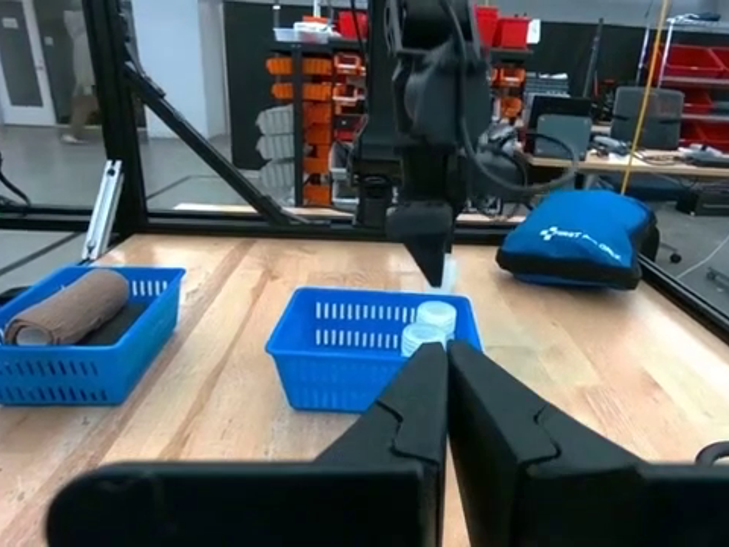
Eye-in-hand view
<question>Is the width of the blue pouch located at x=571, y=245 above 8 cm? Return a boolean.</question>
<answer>true</answer>
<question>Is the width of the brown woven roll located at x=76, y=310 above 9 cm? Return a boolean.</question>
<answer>false</answer>
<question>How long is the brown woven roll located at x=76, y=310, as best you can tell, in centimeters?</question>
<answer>~9.9 cm</answer>
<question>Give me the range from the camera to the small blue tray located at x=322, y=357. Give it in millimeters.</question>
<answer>~331 mm</answer>
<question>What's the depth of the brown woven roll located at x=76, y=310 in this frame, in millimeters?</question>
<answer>~360 mm</answer>
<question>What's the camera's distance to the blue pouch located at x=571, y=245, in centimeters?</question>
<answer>~57.4 cm</answer>
